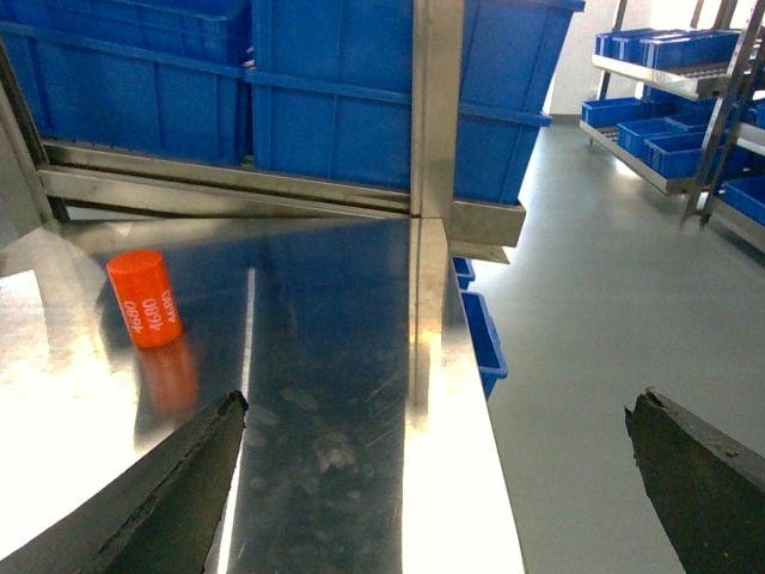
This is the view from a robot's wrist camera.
**The capacitor near (146, 299) on the left side of the tool? True or false?**
true

**In the direction the gripper is pointing, how far off is the capacitor near (146, 299)?**
Around 29.3 centimetres to go.

